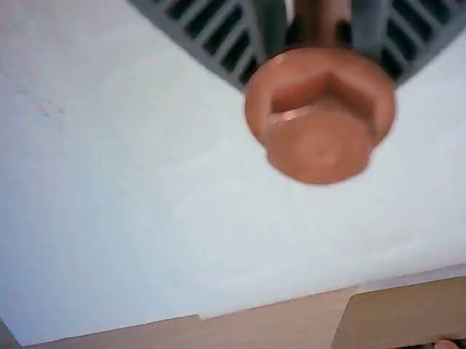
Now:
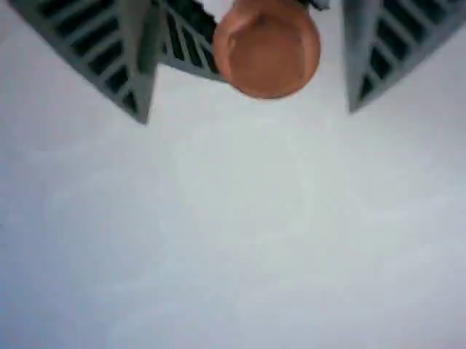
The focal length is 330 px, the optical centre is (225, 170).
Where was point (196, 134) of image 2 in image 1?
[167, 192]
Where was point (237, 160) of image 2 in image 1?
[208, 217]
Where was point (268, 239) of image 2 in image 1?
[244, 301]
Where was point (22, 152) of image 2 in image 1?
out of view
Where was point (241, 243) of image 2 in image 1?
[215, 306]
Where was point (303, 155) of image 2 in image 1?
[274, 211]
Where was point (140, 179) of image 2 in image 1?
[106, 241]
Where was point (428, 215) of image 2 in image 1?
[399, 268]
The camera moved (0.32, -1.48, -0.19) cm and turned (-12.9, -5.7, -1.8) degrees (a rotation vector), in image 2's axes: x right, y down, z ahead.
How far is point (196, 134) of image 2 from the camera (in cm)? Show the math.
In image 1: (167, 192)
Lens distortion: small
Without the rotation = (167, 192) rotated by (12.9, 5.7, 1.8) degrees = (201, 116)
Parallax in y = 116 - 134 = -18 px
Pixels from centre = 116 - 170 = -54 px
Depth = (focal length * move down - pixels from centre * move ahead) / parallax = (330 * (-1.48) - (-54) * (-0.19)) / (-18) = (-488.4 - 10.26) / (-18) = -498.66 / (-18) = 27.7 cm
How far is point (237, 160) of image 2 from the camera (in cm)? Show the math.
In image 1: (208, 217)
Lens distortion: small
Without the rotation = (208, 217) rotated by (12.9, 5.7, 1.8) degrees = (241, 142)
Parallax in y = 142 - 160 = -18 px
Pixels from centre = 142 - 170 = -28 px
Depth = (focal length * move down - pixels from centre * move ahead) / parallax = (330 * (-1.48) - (-28) * (-0.19)) / (-18) = (-488.4 - 5.32) / (-18) = -493.72 / (-18) = 27.4 cm
